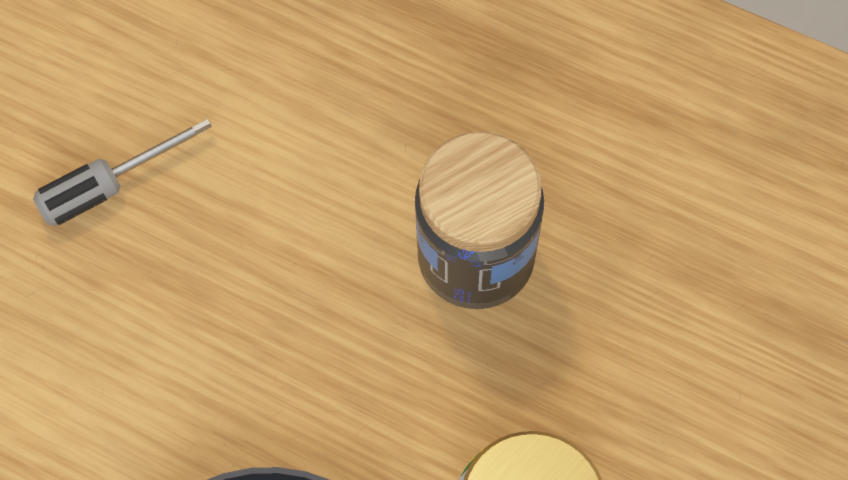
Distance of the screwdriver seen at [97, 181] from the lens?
76.3 cm
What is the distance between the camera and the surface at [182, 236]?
77.3 cm
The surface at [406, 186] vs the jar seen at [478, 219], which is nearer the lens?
the jar seen at [478, 219]
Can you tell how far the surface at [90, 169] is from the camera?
76.5 cm
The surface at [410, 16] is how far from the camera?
82.1 cm
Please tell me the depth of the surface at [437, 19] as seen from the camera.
82.0 cm
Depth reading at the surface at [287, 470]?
68.7 cm
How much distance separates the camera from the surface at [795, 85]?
80.1 cm
